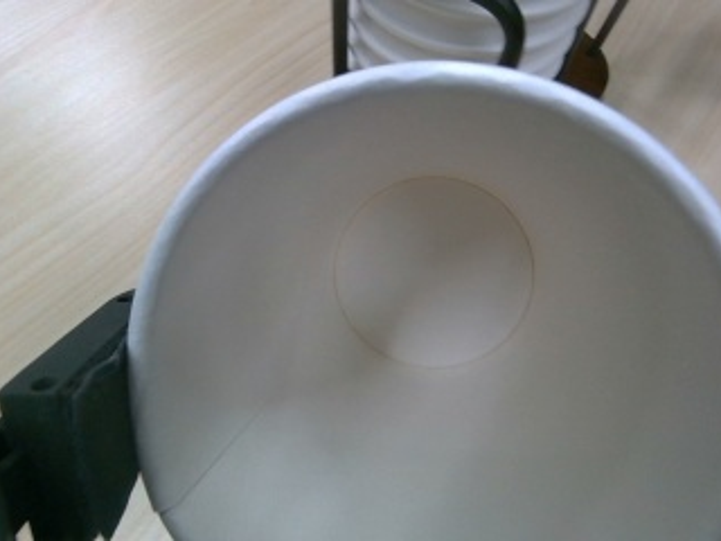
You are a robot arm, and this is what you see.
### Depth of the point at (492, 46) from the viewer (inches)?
Maybe 6.2 in.

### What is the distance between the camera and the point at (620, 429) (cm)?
Roughly 7.1 cm from the viewpoint.

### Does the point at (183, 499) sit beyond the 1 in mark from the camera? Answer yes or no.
yes

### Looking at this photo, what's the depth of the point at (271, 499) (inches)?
That's 3.1 in.

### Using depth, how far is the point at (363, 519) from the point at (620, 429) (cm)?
That's roughly 4.3 cm.

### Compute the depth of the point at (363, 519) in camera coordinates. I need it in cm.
Looks like 8.1 cm.

